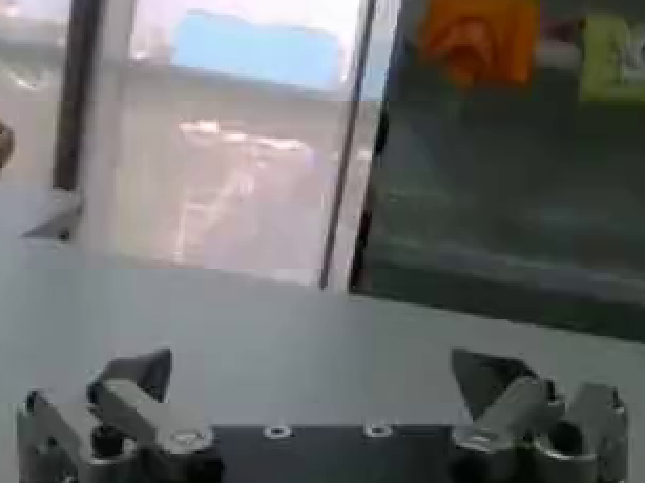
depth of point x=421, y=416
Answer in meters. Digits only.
0.42

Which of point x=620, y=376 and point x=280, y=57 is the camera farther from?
point x=280, y=57

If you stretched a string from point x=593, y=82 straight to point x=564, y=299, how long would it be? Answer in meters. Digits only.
0.60

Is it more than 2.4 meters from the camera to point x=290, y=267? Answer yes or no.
No

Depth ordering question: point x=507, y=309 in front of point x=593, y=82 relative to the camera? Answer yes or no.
No

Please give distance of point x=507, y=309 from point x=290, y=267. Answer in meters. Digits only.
0.54

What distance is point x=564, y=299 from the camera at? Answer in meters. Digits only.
1.57

